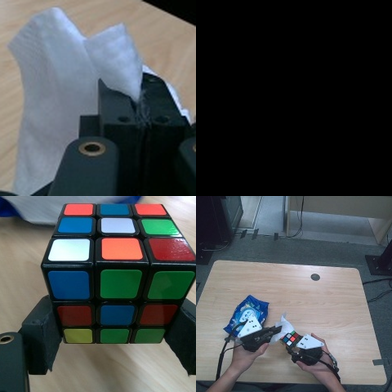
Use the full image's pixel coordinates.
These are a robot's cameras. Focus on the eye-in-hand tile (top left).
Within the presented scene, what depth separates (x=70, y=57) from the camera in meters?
0.12

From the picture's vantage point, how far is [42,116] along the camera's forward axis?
6.12 inches

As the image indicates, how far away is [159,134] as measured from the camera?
8.0 centimetres

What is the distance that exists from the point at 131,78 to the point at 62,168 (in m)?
0.04

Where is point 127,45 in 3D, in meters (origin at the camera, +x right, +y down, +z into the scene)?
(0.009, -0.017, 0.101)

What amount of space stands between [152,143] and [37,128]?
90 mm

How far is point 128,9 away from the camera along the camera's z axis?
1.687ft

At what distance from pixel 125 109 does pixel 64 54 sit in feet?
0.15

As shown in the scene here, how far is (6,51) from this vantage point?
0.36m

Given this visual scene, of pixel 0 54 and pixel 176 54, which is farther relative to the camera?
pixel 176 54

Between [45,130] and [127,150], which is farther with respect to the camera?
[45,130]

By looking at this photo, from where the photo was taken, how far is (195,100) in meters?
0.36

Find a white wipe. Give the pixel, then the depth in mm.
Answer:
[68,75], 129 mm

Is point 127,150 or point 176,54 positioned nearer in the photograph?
point 127,150

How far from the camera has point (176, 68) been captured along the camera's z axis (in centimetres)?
40.4

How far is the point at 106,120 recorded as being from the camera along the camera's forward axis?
8.3 centimetres

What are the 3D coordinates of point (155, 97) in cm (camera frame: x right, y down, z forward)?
(1.7, 0.0, 9.5)
